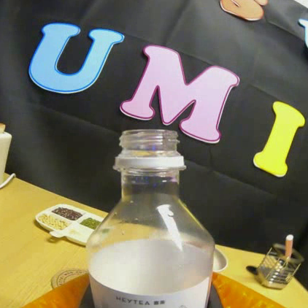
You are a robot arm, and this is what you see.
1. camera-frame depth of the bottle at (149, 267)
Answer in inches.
3.3 in
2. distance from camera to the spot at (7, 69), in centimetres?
70.7 cm
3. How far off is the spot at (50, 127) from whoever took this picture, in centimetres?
72.4 cm
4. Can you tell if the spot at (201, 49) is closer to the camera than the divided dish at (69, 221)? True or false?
False
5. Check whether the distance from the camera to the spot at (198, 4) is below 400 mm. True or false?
False
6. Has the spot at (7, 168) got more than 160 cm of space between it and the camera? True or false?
False
